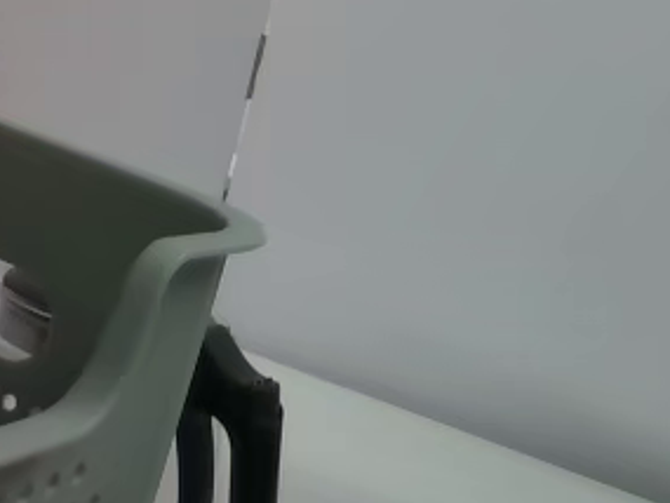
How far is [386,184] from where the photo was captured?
0.957m

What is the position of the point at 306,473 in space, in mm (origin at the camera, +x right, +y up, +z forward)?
(-16, -121, 778)

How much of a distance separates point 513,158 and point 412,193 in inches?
2.87

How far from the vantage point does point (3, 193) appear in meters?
0.410

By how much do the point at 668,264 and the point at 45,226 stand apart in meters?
0.570

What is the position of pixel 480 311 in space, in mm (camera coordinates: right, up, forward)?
(96, -39, 941)

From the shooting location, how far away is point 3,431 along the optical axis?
28.2cm

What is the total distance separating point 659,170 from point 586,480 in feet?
0.667

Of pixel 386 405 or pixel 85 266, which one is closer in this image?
pixel 85 266

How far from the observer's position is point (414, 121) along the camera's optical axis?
946mm

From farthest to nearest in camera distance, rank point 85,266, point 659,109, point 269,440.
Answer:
point 659,109 > point 269,440 > point 85,266

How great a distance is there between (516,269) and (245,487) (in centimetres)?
43.1

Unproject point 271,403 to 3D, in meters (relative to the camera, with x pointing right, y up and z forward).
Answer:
(-0.024, -0.056, 0.531)

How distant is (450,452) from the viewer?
0.878 meters

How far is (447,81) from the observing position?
3.071 ft

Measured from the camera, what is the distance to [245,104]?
974 millimetres

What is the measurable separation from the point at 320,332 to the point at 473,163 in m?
0.159

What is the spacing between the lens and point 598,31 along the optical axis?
0.899m

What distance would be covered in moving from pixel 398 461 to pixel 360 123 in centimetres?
24.3

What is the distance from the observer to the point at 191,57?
0.874 meters

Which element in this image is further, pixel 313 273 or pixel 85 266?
pixel 313 273

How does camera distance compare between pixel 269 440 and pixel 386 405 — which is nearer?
pixel 269 440

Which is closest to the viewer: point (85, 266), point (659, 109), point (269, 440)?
point (85, 266)
